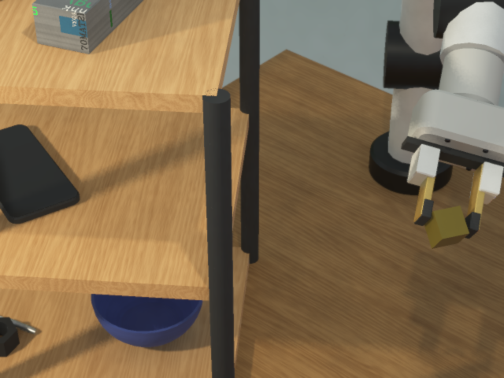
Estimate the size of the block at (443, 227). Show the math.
Physical size ≈ 3.4 cm
Endpoints: (427, 232), (465, 221)
Size in pixels = sqrt((465 - 427)^2 + (232 - 221)^2) = 40 px
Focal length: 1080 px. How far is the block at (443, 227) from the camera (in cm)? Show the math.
Distance from the camera = focal length * physical size / size in pixels = 1080 * 3.4 / 40 = 91.8 cm
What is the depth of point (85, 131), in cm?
110.4
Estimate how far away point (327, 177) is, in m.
1.39
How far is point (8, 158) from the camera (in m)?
1.05
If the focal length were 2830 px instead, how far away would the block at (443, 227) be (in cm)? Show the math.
Distance from the camera = focal length * physical size / size in pixels = 2830 * 3.4 / 40 = 240.6 cm
